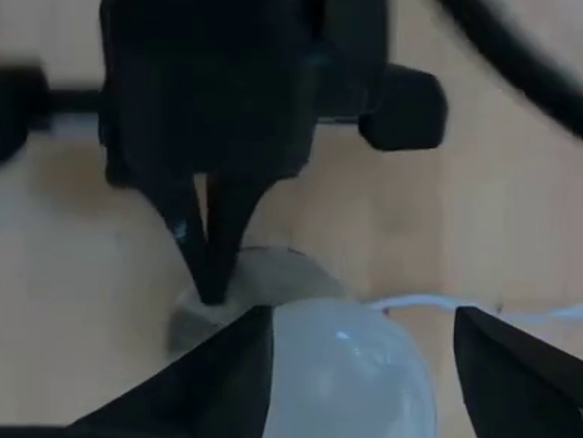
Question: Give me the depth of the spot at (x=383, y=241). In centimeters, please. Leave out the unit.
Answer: 26.4

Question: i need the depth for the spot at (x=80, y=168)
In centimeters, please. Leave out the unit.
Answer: 24.1

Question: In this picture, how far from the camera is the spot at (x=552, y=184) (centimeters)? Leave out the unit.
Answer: 28.6

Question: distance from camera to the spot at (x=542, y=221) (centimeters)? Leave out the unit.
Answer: 28.2

